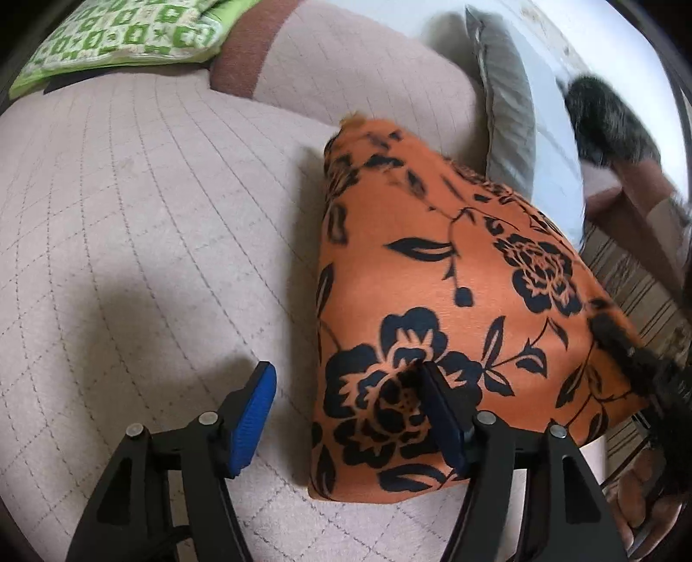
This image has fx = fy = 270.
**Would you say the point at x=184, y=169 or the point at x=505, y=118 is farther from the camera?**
the point at x=505, y=118

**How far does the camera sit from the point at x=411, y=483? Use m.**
about 0.088 m

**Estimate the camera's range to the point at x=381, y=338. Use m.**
about 0.110 m

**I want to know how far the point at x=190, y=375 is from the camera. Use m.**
about 0.110 m

